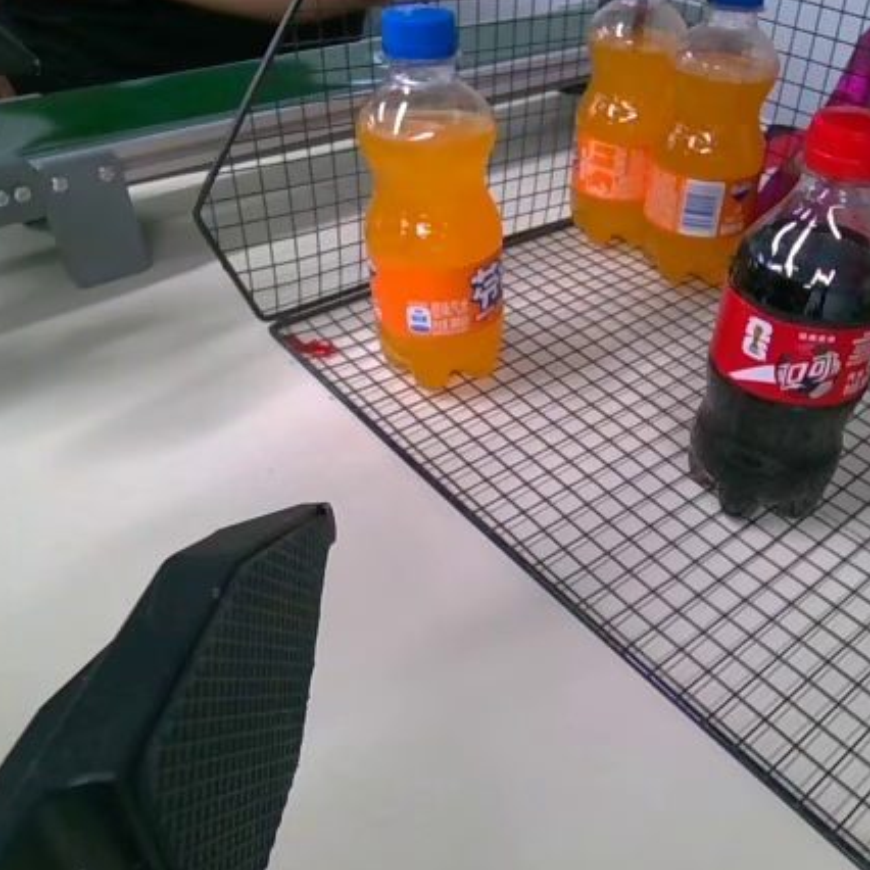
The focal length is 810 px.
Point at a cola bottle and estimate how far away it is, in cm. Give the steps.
Position in the image: (795, 323)
Edge pixels: (754, 515), (855, 111)
Apparent size = sqrt((855 - 754)^2 + (515 - 111)^2) = 416 px
Actual size: about 15.4 cm
Distance from the camera = focal length * actual size / apparent size = 810 * 15.4 / 416 = 30.0 cm
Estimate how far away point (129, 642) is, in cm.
6.8
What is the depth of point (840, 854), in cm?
23.5
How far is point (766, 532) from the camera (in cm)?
33.7
